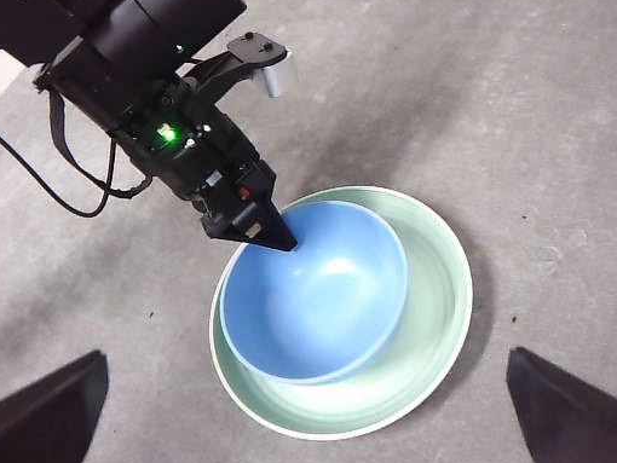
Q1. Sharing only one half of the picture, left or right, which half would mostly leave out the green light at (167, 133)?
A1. right

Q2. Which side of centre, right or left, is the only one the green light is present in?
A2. left

